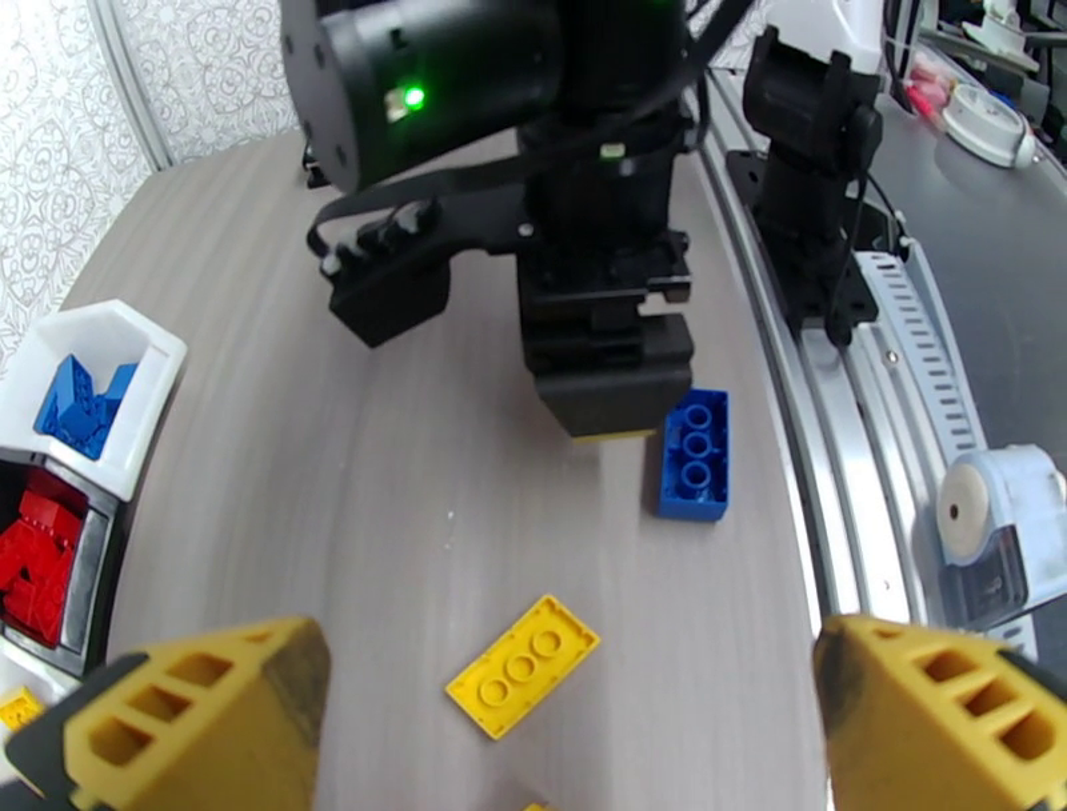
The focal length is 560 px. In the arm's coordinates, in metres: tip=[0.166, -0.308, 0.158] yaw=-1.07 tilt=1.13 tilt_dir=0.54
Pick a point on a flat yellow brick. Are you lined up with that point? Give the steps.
Flat yellow brick: at (524, 663)
Going straight down, the gripper lands at: (594, 710)
Gap right in the image ≈ -0.029 m
Gap up in the image ≈ 0.022 m
Image right, in the arm's axes = (cos(yaw), sin(yaw)) = (cos(-1.07), sin(-1.07)) = (0.480, -0.877)
Image up, in the arm's axes = (-sin(yaw), cos(yaw)) = (0.877, 0.480)
Move = gap right × image right + gap up × image up = -0.029 × (0.480, -0.877) + 0.022 × (0.877, 0.480) = (0.005, 0.036) m
New position = tip + move = (0.166, -0.308) + (0.005, 0.036) = (0.171, -0.272) m
Distance to move = √(0.005² + 0.036²) = 0.036 m
Lined up (within 0.02 m)? 0.036 ≥ 0.02, so no
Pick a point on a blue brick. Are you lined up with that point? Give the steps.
Blue brick: at (694, 454)
Going straight down, the gripper lands at: (594, 710)
Gap right in the image ≈ 0.051 m
Gap up in the image ≈ 0.116 m
Image right, in the arm's axes = (cos(yaw), sin(yaw)) = (cos(-1.07), sin(-1.07)) = (0.480, -0.877)
Image up, in the arm's axes = (-sin(yaw), cos(yaw)) = (0.877, 0.480)
Move = gap right × image right + gap up × image up = 0.051 × (0.480, -0.877) + 0.116 × (0.877, 0.480) = (0.126, 0.011) m
New position = tip + move = (0.166, -0.308) + (0.126, 0.011) = (0.292, -0.297) m
Distance to move = √(0.126² + 0.011²) = 0.126 m
Lined up (within 0.02 m)? 0.126 ≥ 0.02, so no
